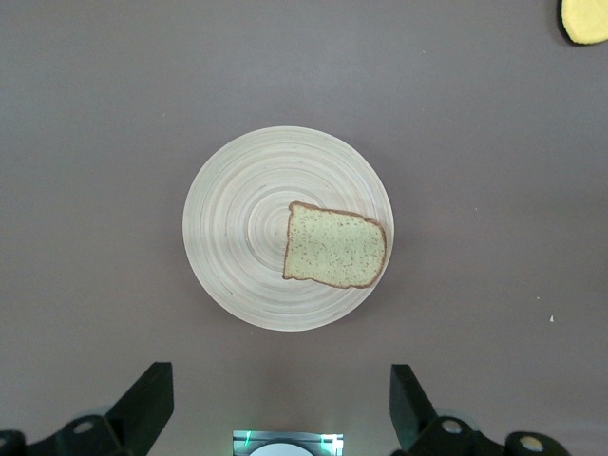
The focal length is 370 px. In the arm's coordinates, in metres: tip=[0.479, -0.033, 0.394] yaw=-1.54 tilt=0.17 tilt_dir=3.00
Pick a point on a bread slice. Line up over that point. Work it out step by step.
Bread slice: pixel (336, 247)
Going straight down, the gripper lands at: (306, 209)
Offset right in the image ≈ 0.040 m
Offset up in the image ≈ -0.052 m
Image right, in the arm's axes = (cos(yaw), sin(yaw)) = (cos(-1.54), sin(-1.54)) = (0.031, -1.000)
Image up, in the arm's axes = (-sin(yaw), cos(yaw)) = (1.000, 0.031)
Move = offset right × image right + offset up × image up = 0.040 × (0.031, -1.000) + (-0.052) × (1.000, 0.031) = (-0.051, -0.042) m
Target = tip + move = (0.479, -0.033) + (-0.051, -0.042) = (0.428, -0.075) m
Distance to move = √((-0.051)² + (-0.042)²) = 0.066 m
Lined up before moving (within 0.02 m)? 0.066 ≥ 0.02, so no
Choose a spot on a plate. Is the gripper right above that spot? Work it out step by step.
Plate: pixel (273, 166)
Going straight down, the gripper lands at: (306, 209)
Offset right in the image ≈ -0.046 m
Offset up in the image ≈ 0.059 m
Image right, in the arm's axes = (cos(yaw), sin(yaw)) = (cos(-1.54), sin(-1.54)) = (0.031, -1.000)
Image up, in the arm's axes = (-sin(yaw), cos(yaw)) = (1.000, 0.031)
Move = offset right × image right + offset up × image up = -0.046 × (0.031, -1.000) + 0.059 × (1.000, 0.031) = (0.058, 0.048) m
Target = tip + move = (0.479, -0.033) + (0.058, 0.048) = (0.537, 0.015) m
Distance to move = √(0.058² + 0.048²) = 0.075 m
Lined up (within 0.02 m)? 0.075 ≥ 0.02, so no
